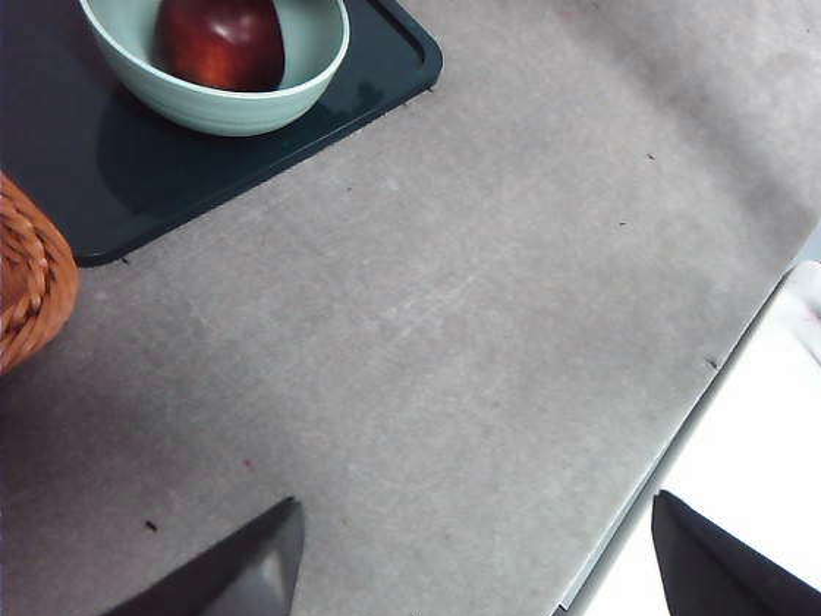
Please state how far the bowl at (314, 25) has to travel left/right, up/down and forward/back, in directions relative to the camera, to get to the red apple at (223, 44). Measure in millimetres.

31 mm to the left / 31 mm down / 46 mm back.

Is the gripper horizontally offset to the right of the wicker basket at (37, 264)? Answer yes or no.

Yes.

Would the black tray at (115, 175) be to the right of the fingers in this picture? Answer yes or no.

No.

